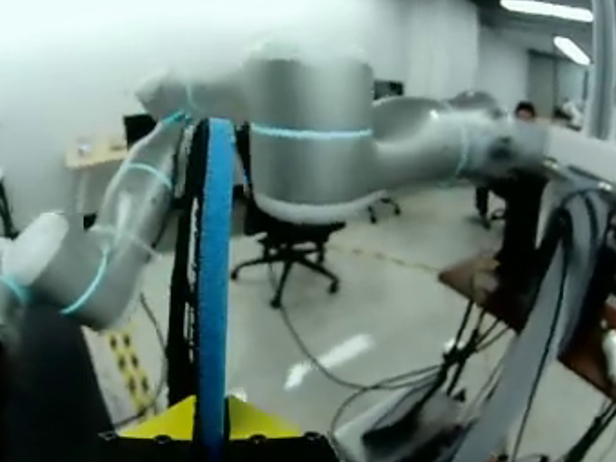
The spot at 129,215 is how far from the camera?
It's about 48.0 centimeters away.
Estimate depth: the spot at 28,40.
Estimated at 206.2 centimeters.
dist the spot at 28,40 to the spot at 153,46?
Looks like 103.6 centimeters.
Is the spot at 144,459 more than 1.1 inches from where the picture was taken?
yep
